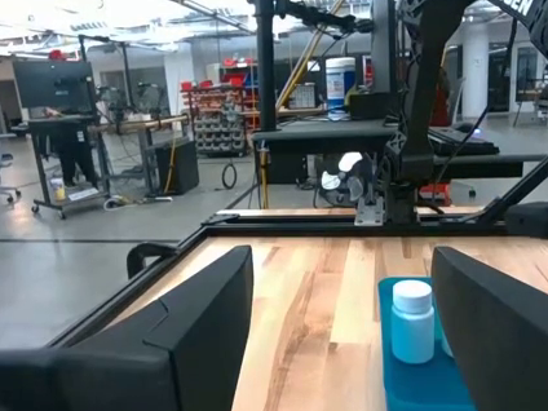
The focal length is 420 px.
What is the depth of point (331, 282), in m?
0.551
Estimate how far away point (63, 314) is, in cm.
204.7
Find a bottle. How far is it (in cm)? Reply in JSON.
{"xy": [412, 310], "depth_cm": 37.2}
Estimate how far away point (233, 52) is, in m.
4.958
